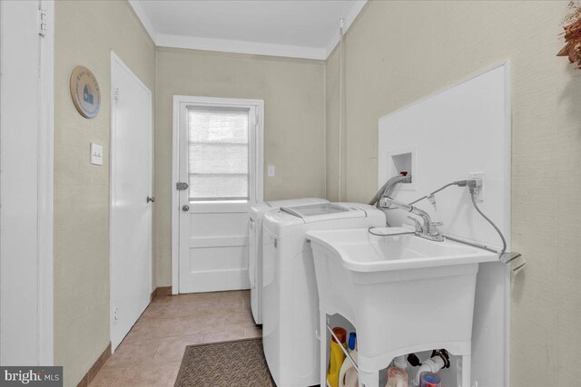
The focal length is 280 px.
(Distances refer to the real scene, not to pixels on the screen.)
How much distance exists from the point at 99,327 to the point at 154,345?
1.37ft

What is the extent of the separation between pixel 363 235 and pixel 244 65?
233cm

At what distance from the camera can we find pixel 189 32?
2736 mm

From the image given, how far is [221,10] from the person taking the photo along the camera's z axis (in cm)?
237

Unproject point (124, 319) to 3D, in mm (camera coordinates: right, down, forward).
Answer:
(-1203, 917, 2045)

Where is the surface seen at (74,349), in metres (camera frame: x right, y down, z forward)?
(-1.10, 0.79, 1.43)

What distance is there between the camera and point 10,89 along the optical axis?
1055 millimetres

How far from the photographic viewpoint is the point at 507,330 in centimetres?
102

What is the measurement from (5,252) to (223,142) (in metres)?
2.05

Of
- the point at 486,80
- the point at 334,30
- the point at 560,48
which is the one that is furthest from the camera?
the point at 334,30

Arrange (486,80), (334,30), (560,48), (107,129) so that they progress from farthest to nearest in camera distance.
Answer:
(334,30)
(107,129)
(486,80)
(560,48)

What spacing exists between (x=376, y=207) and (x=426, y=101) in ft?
2.26

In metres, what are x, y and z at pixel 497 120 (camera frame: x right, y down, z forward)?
(0.76, -0.27, 1.04)

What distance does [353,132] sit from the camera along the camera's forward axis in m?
2.35

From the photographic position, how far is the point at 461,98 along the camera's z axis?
1.19 metres

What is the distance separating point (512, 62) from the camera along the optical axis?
100 cm

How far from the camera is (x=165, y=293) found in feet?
9.20

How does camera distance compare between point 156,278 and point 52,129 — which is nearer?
point 52,129

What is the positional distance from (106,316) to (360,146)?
2.10 metres

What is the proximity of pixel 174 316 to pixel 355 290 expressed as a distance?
1985 millimetres

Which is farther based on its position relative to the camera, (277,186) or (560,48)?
(277,186)

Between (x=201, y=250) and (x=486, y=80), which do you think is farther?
(x=201, y=250)

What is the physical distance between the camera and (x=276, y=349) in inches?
58.6
